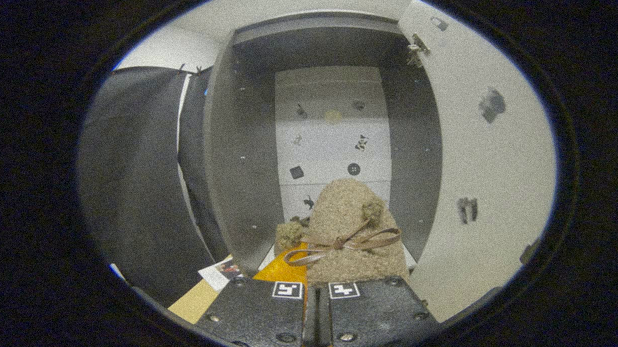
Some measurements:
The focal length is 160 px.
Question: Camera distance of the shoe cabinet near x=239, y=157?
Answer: 268 millimetres

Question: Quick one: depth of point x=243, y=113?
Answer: 272 millimetres

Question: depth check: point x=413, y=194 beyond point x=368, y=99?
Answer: No

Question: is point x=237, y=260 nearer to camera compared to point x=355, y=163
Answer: Yes

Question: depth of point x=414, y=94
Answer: 249 millimetres

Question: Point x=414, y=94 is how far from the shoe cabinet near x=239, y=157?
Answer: 382 millimetres

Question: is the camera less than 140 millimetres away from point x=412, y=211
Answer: No

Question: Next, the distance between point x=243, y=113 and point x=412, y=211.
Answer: 433 millimetres

